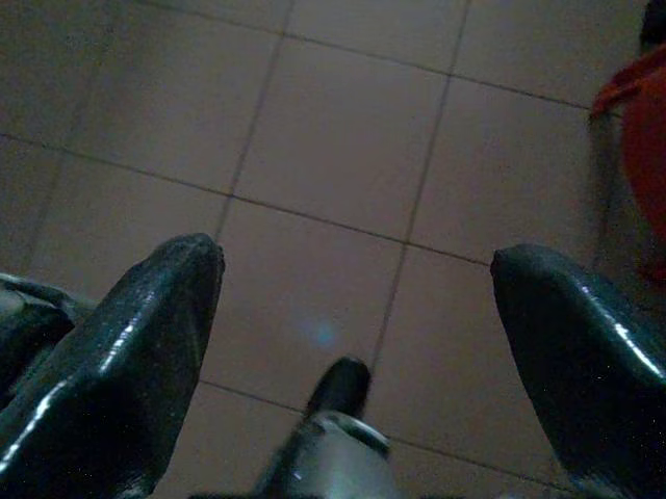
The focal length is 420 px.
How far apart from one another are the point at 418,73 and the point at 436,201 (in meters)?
0.23

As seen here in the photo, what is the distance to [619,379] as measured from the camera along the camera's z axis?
0.201 ft

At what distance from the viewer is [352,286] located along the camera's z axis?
2.200 ft

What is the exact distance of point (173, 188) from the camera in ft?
2.34

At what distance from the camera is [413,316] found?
659 millimetres

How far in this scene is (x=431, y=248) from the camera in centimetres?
67.7

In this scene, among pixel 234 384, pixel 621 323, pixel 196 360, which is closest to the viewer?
pixel 621 323

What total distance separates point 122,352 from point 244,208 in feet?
2.14

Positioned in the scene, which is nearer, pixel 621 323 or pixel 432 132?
pixel 621 323

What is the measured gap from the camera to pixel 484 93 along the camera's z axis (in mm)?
714

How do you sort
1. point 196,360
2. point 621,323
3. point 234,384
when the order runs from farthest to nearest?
point 234,384 > point 196,360 > point 621,323

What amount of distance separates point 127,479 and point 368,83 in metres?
0.73

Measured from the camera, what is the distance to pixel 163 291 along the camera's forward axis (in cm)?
7.1

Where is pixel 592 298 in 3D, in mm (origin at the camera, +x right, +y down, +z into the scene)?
(42, 9, 69)

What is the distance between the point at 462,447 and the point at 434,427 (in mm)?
48

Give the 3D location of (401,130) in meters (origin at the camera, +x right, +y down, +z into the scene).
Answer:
(0.114, -0.189, 0.708)

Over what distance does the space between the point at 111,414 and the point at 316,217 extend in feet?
2.08

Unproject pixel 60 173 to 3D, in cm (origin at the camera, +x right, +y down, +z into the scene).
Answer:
(-46.9, -12.1, 72.8)

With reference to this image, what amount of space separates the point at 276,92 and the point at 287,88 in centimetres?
2.0

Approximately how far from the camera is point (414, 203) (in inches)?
27.11

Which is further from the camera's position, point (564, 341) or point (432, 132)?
point (432, 132)

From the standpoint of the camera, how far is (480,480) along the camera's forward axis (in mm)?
615
